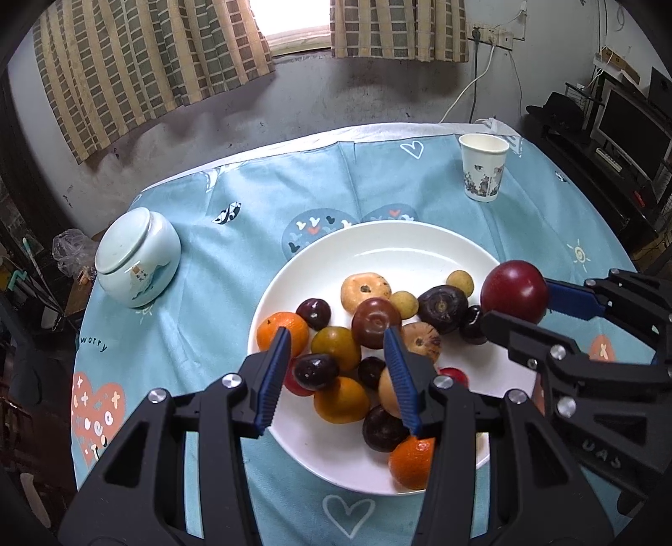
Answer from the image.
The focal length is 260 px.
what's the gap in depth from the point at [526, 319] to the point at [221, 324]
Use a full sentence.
From the viewpoint, the point at [221, 324] is farther than the point at [526, 319] by approximately 15.1 cm.
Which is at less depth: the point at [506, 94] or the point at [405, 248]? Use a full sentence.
Depth-wise, of the point at [506, 94] and the point at [405, 248], the nearer is the point at [405, 248].
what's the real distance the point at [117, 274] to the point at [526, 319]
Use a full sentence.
The point at [117, 274] and the point at [526, 319] are 37.6 cm apart.
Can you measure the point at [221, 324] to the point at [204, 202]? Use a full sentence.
The direct distance between the point at [221, 324] and the point at [204, 202] works out to 23.6 cm.
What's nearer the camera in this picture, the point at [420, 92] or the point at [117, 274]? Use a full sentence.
Of the point at [420, 92] and the point at [117, 274], the shallower in depth is the point at [117, 274].
